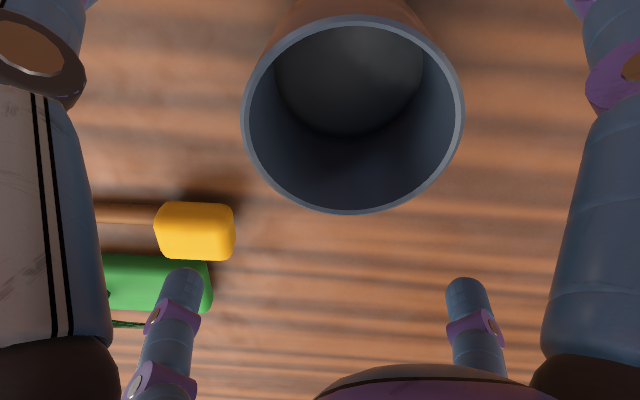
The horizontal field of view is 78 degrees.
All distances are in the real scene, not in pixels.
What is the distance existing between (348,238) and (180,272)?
6.01 inches

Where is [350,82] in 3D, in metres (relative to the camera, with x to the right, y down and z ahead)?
(0.018, -0.071, 0.237)

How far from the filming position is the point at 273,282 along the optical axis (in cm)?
36.8

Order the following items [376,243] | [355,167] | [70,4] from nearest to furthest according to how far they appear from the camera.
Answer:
[70,4], [355,167], [376,243]

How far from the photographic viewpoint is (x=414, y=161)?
0.210 meters

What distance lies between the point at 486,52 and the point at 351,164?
0.102 meters

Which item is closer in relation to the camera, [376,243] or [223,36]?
[223,36]

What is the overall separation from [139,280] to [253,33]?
228 mm

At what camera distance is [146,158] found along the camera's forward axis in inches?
11.19

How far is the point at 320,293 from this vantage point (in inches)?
14.78

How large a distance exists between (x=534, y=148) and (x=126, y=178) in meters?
0.295

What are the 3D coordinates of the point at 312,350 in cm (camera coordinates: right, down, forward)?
(-0.8, 16.9, 44.0)

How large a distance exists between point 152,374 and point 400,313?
28.4 centimetres

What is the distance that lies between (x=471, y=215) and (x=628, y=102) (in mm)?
250

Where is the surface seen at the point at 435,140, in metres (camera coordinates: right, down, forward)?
(0.058, -0.030, 0.197)

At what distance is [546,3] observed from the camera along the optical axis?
0.212m

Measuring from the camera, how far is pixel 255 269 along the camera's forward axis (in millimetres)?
357

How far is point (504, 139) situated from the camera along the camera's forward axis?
0.265 m

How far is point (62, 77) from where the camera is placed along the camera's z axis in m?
0.076

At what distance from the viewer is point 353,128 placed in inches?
10.10

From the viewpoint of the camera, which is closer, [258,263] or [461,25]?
[461,25]

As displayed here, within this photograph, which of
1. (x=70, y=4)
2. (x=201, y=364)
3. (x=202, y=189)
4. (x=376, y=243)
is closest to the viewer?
(x=70, y=4)
